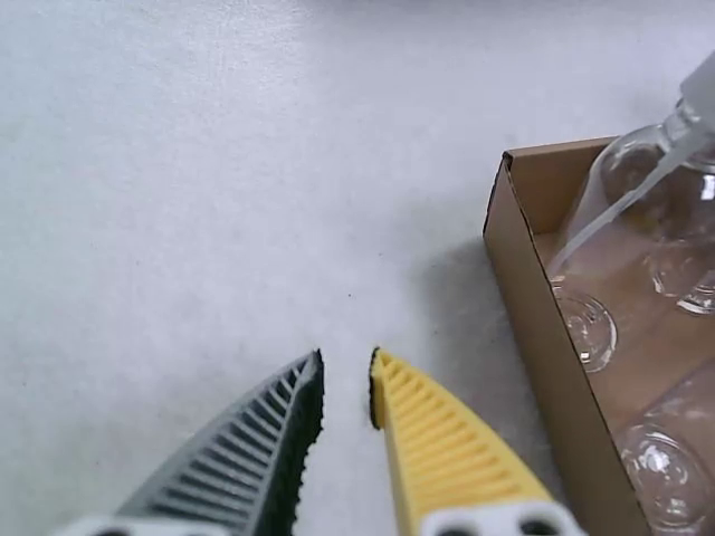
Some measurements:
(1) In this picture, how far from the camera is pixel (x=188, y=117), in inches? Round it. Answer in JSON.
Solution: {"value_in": 11}
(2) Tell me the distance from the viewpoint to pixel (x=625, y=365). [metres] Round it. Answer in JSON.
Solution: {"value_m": 0.19}
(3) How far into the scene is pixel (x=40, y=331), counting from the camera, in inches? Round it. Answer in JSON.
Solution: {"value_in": 8}
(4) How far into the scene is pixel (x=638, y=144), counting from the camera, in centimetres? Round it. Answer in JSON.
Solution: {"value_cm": 13}
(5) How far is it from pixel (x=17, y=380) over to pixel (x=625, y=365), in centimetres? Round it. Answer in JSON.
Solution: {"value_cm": 23}
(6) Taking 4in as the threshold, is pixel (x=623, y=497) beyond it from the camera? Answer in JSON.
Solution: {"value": true}
